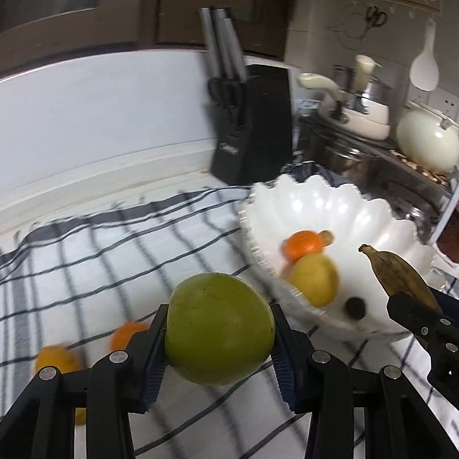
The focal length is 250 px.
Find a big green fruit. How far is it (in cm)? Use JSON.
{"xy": [218, 325], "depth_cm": 8.2}
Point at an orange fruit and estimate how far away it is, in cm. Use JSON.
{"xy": [121, 336], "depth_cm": 18.8}
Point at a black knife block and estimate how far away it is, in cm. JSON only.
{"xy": [252, 151], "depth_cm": 41.0}
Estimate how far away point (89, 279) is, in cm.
26.9
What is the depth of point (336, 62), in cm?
47.0
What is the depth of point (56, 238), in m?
0.31
